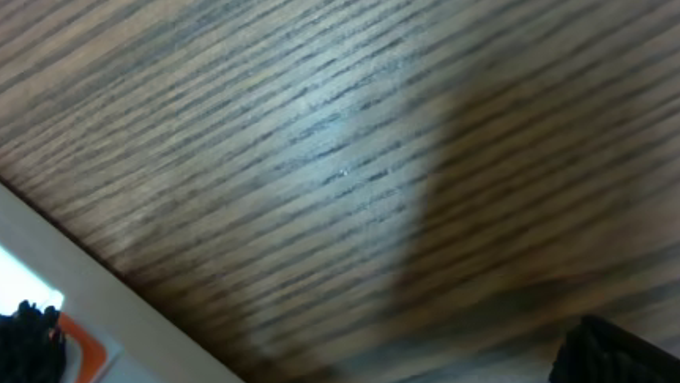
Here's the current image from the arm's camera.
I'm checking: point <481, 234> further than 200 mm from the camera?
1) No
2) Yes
1)
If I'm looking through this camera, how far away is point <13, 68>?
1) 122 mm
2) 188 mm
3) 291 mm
1)
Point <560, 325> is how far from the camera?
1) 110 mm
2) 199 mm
1)
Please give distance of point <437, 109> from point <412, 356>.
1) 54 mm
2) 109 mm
1)
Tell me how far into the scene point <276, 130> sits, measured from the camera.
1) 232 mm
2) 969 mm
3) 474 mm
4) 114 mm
4)
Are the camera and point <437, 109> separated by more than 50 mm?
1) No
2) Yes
2)
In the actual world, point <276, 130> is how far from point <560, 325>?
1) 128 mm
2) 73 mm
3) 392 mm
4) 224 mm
2)
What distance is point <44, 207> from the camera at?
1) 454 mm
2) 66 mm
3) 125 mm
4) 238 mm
3)
